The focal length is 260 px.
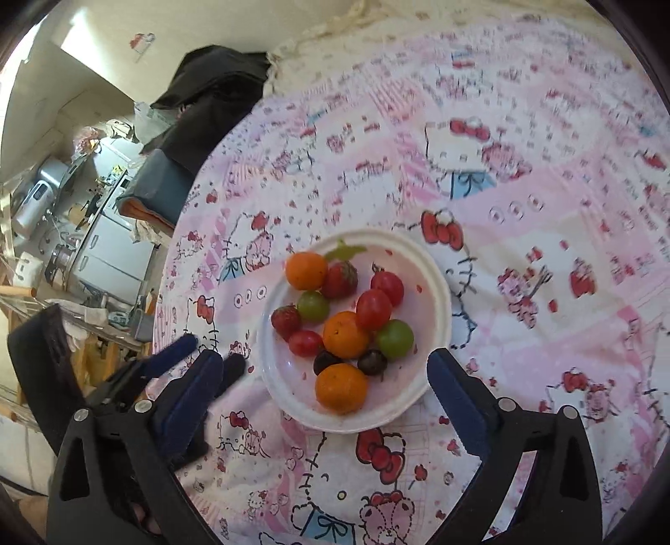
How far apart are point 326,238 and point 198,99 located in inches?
39.73

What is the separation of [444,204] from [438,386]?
0.178 meters

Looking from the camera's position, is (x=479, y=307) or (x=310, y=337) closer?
(x=479, y=307)

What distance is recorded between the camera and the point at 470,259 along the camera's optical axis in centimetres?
19.6

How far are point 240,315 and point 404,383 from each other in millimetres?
224

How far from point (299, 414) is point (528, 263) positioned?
9.27 inches

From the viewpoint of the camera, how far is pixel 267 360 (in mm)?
257

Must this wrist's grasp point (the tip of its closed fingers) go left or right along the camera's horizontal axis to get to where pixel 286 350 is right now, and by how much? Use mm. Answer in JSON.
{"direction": "left", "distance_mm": 42}

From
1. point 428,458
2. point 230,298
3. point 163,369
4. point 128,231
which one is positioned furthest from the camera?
point 128,231

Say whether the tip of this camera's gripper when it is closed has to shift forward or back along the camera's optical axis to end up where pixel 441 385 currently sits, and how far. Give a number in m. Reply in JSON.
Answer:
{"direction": "back", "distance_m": 0.037}

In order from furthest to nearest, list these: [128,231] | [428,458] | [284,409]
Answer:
[128,231]
[284,409]
[428,458]

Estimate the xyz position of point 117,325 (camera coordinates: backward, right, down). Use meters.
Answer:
(-1.713, -1.832, 0.413)

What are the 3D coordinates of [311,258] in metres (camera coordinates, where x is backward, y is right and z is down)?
(-0.255, -0.013, -0.020)

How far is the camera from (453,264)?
0.203m

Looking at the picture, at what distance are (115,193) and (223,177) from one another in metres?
2.593

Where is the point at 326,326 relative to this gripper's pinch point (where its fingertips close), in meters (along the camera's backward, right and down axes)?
(-0.096, 0.000, 0.005)

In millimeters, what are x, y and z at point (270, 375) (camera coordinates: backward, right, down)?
(-246, -55, 98)

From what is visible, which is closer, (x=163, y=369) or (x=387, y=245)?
(x=163, y=369)

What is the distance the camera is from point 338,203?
0.303m

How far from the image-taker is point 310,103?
0.528 m

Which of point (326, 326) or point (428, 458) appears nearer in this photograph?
point (428, 458)

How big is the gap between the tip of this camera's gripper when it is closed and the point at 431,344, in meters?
0.103

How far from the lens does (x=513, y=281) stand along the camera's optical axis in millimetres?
168

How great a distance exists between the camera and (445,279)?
0.665 ft

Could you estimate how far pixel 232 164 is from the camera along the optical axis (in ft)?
1.597

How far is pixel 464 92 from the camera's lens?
0.860 ft

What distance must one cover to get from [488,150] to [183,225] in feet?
1.676
